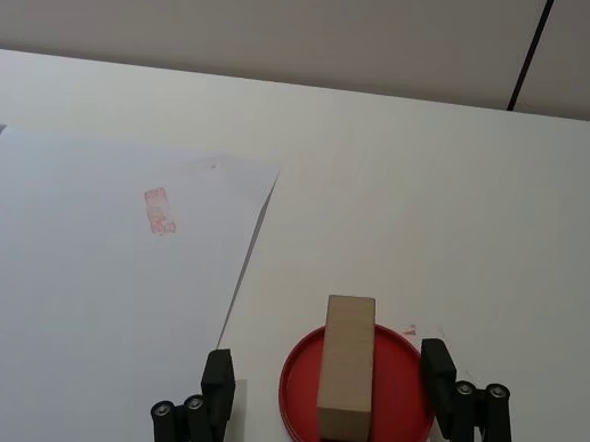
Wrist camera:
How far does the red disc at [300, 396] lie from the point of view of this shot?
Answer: 18.6 centimeters.
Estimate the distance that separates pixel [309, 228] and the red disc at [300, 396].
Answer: 10.3 centimeters.
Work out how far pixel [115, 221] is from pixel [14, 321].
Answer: 7.4 centimeters.
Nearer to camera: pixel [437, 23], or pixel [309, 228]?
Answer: Pixel [309, 228].
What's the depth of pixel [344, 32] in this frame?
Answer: 33.5 centimeters.
